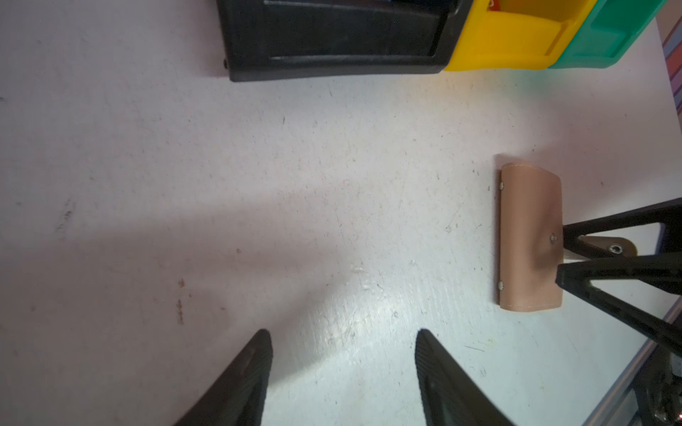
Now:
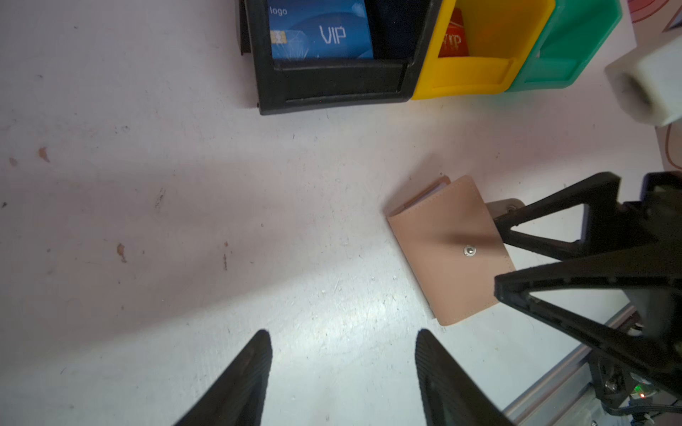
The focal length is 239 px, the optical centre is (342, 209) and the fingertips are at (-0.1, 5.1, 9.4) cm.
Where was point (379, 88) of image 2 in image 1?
[407, 49]
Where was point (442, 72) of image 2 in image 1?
[488, 32]
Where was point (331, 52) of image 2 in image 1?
out of view
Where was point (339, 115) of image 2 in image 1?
[346, 92]
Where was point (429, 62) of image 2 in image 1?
[475, 14]
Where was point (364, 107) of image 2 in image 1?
[380, 80]
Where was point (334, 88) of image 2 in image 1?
[343, 43]
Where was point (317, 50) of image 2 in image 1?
out of view
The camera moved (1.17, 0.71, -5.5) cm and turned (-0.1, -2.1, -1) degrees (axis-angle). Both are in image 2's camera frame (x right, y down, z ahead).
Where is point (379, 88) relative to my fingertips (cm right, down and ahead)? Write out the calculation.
Match in image 1: (407, 49)
Lens distortion: small
With the camera's turn undone = (407, 49) rotated by (0.1, 2.1, 1) degrees = (419, 48)
Shift in x = 419 - 379 = 40 px
Pixels from centre = 419 - 342 = 77 px
Depth = (focal length × move right - pixels from centre × move ahead) / shift = (239 × 1.17 - 77 × (-5.5)) / 40 = (279.63 - (-423.5)) / 40 = 703.13 / 40 = 17.6 cm
Right of the camera ≈ 2.7 cm
Down from the camera ≈ -8.4 cm
From the fingertips = (right, down, depth) - fingertips = (2.7, -8.4, 17.6) - (-0.1, 5.1, 9.4) = (2.8, -13.5, 8.2) cm
Between the fingers? no
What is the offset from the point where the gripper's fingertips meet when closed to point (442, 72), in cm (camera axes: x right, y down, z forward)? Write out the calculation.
Match in image 1: (488, 32)
Lens distortion: small
With the camera's turn undone = (488, 32) rotated by (0.1, 2.1, 1) degrees = (504, 30)
Shift in x = 504 - 442 = 62 px
Pixels from centre = 504 - 342 = 162 px
Depth = (focal length × move right - pixels from centre × move ahead) / shift = (239 × 1.17 - 162 × (-5.5)) / 62 = (279.63 - (-891)) / 62 = 1170.63 / 62 = 18.9 cm
Right of the camera ≈ 7.9 cm
Down from the camera ≈ -10.2 cm
From the fingertips = (right, down, depth) - fingertips = (7.9, -10.2, 18.9) - (-0.1, 5.1, 9.4) = (8.0, -15.3, 9.5) cm
Between the fingers? no
